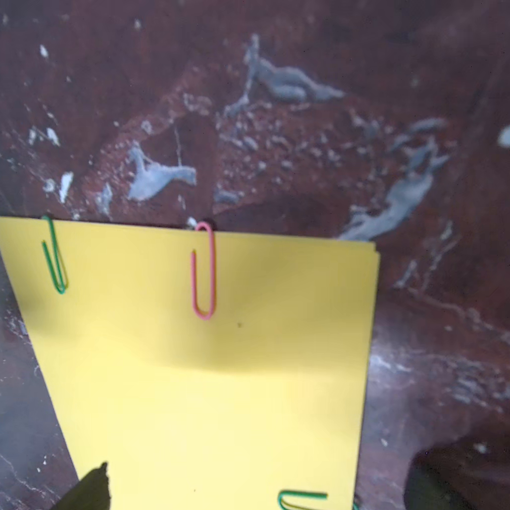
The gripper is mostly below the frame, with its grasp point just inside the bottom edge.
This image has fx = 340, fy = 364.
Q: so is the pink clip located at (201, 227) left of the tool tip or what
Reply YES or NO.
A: YES.
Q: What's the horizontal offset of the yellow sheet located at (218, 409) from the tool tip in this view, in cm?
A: Left: 1.5 cm.
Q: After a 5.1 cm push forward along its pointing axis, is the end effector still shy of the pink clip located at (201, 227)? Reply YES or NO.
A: NO.
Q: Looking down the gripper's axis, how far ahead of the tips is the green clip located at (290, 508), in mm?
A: 15 mm.
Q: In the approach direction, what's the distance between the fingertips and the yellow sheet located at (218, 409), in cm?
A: 2.7 cm.
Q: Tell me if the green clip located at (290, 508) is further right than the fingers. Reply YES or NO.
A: YES.
